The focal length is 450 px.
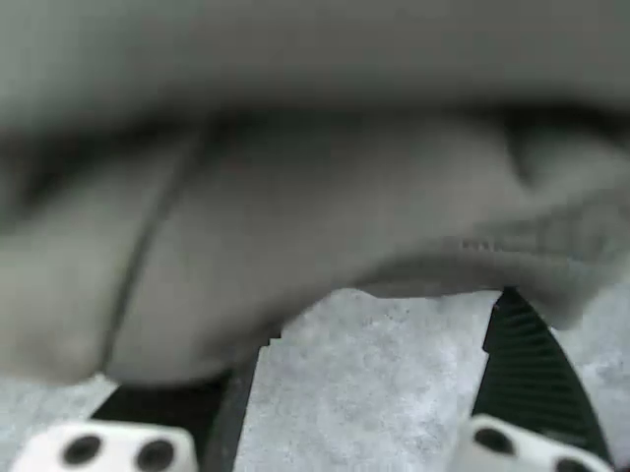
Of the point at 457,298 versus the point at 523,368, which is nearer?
the point at 523,368

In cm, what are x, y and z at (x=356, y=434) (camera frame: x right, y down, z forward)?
(2.1, 9.2, 20.1)

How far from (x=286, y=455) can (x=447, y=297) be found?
118 millimetres

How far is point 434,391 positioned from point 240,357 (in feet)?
0.314

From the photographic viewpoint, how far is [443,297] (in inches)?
6.08

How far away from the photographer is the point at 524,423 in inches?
4.01

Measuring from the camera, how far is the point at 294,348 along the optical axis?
0.173 m

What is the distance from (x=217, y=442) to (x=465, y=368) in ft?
0.352

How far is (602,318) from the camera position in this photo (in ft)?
0.507

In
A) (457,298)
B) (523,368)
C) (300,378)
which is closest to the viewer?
(523,368)

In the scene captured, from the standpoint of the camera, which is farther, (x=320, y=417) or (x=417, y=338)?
(x=320, y=417)

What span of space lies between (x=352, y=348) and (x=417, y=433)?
6.0 cm

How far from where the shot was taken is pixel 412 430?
19.7 centimetres

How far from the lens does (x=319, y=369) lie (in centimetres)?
17.9

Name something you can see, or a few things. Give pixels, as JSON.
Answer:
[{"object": "bunched dark olive shirt", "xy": [296, 197]}]

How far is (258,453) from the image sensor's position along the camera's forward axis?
0.700 ft

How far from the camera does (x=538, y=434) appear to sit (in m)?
0.097

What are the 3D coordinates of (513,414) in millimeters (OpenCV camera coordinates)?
(48, 43, 105)
